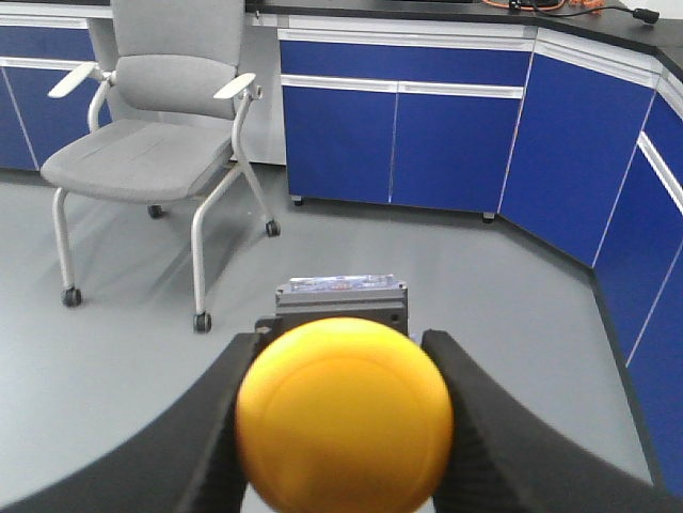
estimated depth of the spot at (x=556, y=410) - 1.3 m
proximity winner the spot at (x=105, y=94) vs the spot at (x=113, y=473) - The spot at (x=113, y=473)
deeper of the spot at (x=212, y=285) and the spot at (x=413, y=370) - The spot at (x=212, y=285)
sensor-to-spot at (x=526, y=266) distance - 1.8 m
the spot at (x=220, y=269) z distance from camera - 1.8 m
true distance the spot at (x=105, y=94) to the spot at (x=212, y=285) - 0.7 m
